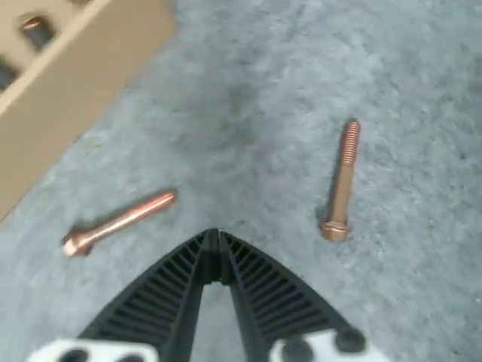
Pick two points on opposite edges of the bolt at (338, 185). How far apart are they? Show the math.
Physical span ≈ 6.1 cm
Edges: (332, 241), (346, 122)
Span in pixels = √((346 - 332)² + (241 - 122)²) = 120 px
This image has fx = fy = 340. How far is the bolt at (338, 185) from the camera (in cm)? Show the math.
Distance = focal length · physical span / span in pixels = 340 · 6.1 / 120 = 17.3 cm
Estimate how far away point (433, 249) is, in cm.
18.7
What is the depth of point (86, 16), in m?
0.125
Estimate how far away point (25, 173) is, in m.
0.166
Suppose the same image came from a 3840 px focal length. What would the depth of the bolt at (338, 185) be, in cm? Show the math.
Distance = focal length · physical span / span in pixels = 3840 · 6.1 / 120 = 195.2 cm
